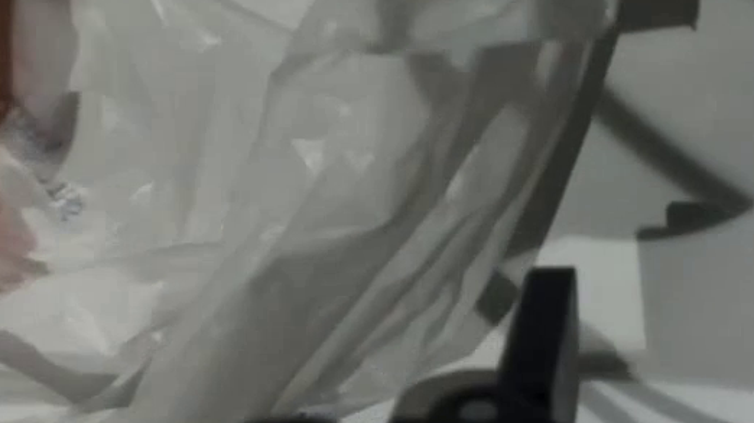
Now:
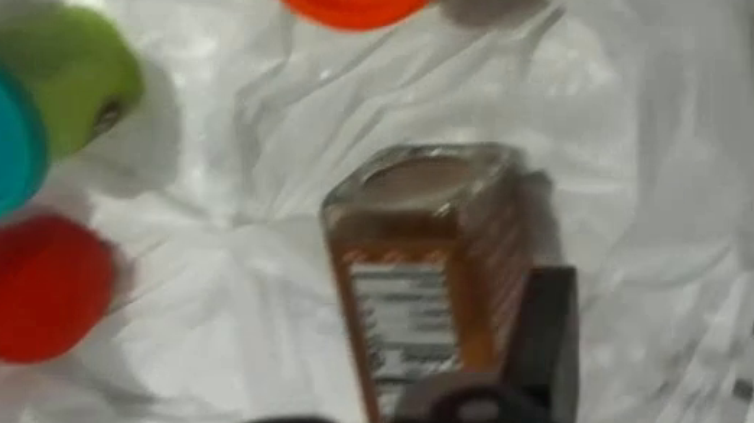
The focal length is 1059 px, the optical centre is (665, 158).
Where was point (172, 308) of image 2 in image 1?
out of view
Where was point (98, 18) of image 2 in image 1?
out of view
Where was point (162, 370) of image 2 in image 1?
out of view
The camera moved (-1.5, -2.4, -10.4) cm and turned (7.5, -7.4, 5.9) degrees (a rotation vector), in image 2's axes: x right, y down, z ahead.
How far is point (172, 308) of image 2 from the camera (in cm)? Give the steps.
Same point in image 1: out of view, so can't triangulate
Depth by eye ≈ 34.7 cm
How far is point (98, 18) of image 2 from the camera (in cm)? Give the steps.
Same point in image 1: out of view, so can't triangulate
Depth by eye ≈ 31.1 cm
